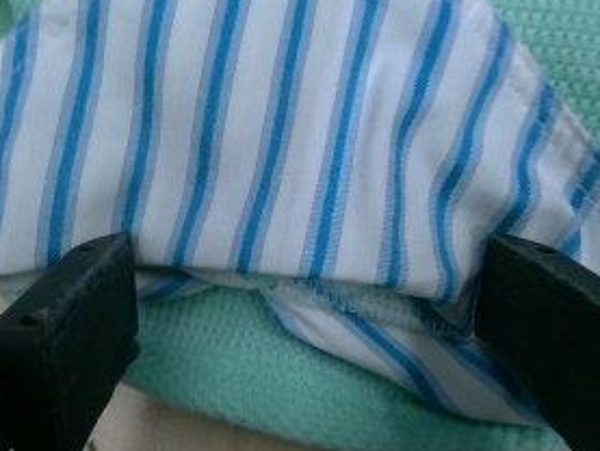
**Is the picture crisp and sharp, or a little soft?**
The picture is a little soft, with fine detail slightly blurred.

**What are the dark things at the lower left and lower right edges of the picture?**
They are the two jaws of the gripper.

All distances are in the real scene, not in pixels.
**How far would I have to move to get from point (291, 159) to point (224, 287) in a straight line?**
2.9 cm

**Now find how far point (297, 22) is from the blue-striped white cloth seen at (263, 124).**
2.0 cm

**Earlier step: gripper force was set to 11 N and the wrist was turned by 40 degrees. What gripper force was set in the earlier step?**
The gripper force was set to 11 N.

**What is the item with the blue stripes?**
A white striped cloth

